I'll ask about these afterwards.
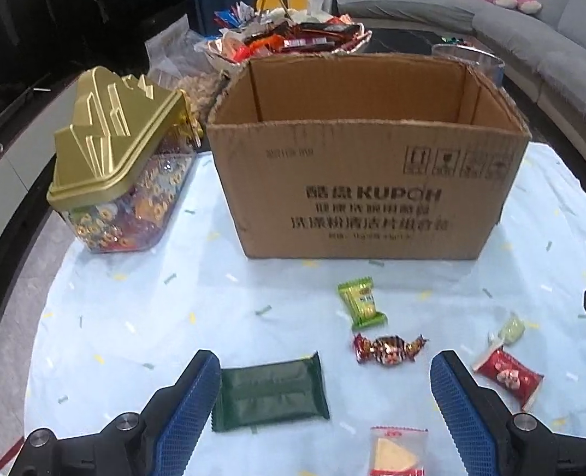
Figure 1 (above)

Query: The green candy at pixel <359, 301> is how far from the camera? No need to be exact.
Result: 268 millimetres
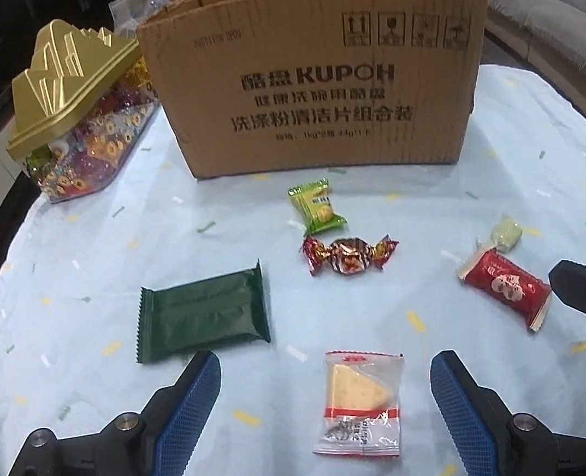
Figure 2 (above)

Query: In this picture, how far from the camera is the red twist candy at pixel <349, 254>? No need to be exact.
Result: 198 millimetres
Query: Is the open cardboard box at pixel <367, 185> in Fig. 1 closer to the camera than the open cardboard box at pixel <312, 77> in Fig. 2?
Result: no
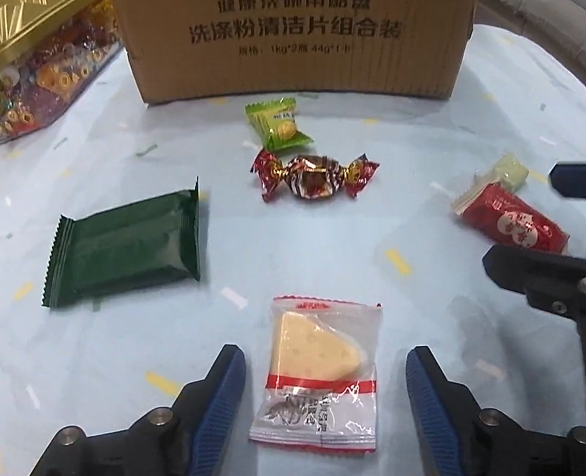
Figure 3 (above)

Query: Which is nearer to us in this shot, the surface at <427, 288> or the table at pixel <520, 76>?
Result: the surface at <427, 288>
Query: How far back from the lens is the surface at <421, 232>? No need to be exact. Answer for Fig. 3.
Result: 148 millimetres
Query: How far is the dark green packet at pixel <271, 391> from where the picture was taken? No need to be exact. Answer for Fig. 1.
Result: 232 millimetres
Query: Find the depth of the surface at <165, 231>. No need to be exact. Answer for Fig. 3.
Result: 147 millimetres
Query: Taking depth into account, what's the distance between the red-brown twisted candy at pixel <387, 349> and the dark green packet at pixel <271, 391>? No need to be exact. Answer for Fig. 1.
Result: 94 millimetres
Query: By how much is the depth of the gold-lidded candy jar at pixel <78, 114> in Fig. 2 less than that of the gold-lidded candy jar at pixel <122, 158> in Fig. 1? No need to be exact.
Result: 43 millimetres
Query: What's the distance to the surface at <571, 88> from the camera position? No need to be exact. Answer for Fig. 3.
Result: 243 millimetres
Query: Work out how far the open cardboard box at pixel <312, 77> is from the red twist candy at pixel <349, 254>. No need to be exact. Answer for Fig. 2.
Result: 120 millimetres
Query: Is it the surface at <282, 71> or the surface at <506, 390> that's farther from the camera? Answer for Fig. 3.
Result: the surface at <282, 71>
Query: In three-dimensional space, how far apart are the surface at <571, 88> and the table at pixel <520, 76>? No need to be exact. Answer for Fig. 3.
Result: 77 millimetres
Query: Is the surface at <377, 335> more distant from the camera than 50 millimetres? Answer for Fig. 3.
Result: yes
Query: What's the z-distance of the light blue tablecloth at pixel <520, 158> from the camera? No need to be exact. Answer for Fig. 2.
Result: 253 millimetres
